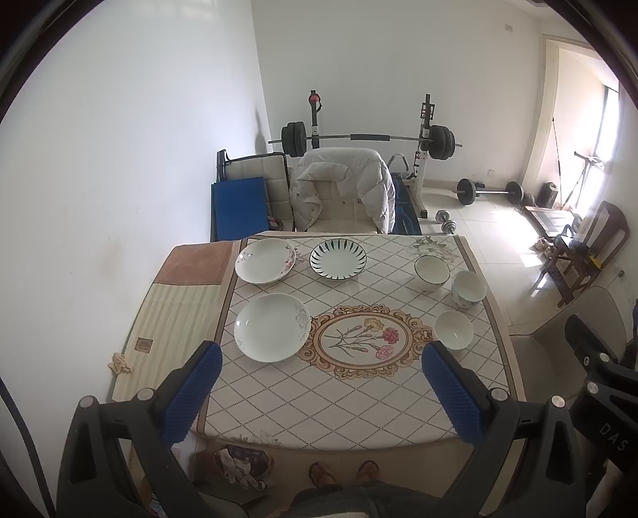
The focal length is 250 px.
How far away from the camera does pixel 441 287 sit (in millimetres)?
655

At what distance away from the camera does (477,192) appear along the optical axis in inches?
84.98

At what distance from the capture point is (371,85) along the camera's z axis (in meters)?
1.714

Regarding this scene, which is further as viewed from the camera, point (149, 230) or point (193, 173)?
point (193, 173)

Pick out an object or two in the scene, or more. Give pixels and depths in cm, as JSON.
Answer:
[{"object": "white jacket", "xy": [342, 191], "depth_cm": 128.2}, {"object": "striped mat", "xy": [175, 318], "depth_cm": 67.9}, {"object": "barbell rack", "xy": [367, 138], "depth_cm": 179.8}, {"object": "table", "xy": [319, 398], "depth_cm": 50.9}]

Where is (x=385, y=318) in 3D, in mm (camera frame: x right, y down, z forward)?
(175, 128, 636)

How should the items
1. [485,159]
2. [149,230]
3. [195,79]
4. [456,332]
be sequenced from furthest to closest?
[485,159] → [195,79] → [149,230] → [456,332]

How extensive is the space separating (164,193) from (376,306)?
0.907 metres

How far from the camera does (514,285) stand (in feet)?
4.845

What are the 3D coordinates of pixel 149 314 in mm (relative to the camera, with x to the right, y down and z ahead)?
(-592, 148, 692)

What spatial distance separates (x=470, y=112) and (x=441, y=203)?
3.467 feet

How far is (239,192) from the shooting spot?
1.242 meters

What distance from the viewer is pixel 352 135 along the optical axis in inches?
71.54

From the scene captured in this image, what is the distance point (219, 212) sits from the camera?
4.033 ft

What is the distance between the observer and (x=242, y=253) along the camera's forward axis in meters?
0.810

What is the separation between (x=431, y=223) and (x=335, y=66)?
167.7 centimetres

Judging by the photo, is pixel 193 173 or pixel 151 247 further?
pixel 193 173

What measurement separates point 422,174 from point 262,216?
1.631 m
